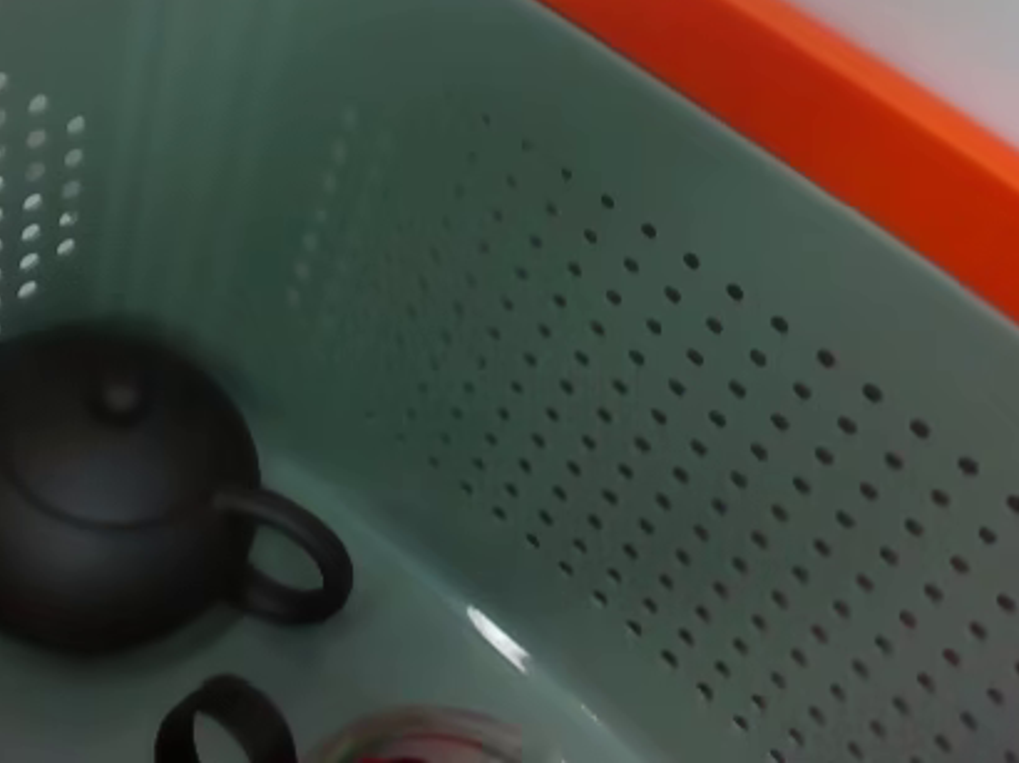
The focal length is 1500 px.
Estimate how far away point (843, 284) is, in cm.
27.6
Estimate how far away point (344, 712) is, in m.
0.365
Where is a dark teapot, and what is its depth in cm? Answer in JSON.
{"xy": [93, 503], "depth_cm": 33.7}
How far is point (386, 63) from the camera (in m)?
0.326
